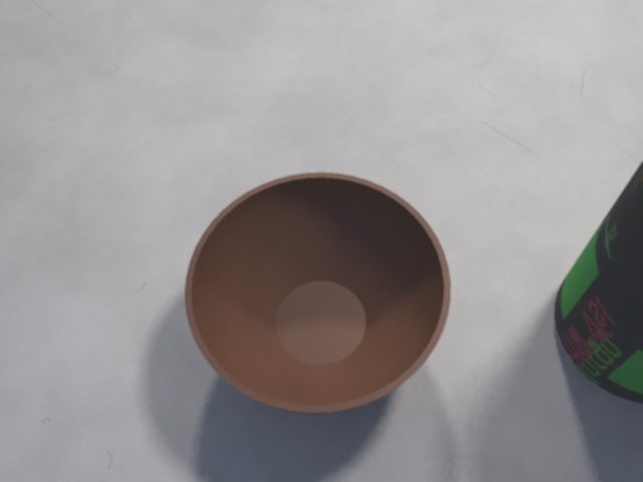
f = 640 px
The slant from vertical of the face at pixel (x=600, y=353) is 0°.
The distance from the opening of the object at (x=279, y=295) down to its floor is 39mm.
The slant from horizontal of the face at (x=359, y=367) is 44°.
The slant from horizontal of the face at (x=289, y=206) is 62°.
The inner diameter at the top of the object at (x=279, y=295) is 92mm.
